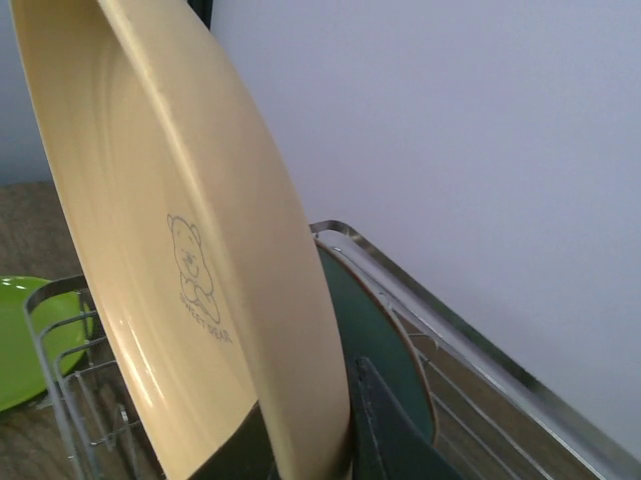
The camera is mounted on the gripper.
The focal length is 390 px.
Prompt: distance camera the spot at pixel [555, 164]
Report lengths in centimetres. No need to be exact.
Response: 35 centimetres

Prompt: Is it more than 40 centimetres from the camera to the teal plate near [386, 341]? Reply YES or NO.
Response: NO

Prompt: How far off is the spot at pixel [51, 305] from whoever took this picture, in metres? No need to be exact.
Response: 0.38 metres

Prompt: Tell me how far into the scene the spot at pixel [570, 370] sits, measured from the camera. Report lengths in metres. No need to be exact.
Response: 0.39 metres

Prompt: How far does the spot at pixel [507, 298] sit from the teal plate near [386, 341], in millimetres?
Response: 262 millimetres

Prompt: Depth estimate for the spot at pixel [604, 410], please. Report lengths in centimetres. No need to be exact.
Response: 38 centimetres

